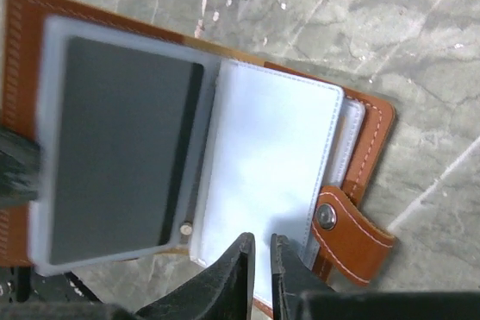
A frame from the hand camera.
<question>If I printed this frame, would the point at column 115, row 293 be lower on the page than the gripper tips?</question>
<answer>Yes.</answer>
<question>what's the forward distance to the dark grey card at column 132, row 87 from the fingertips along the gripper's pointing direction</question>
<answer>Approximately 3.4 cm.</answer>
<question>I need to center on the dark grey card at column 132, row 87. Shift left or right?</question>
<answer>Left.</answer>
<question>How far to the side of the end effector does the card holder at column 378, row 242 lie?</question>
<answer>4.0 cm right.</answer>
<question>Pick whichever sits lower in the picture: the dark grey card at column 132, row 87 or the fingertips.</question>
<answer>The fingertips.</answer>
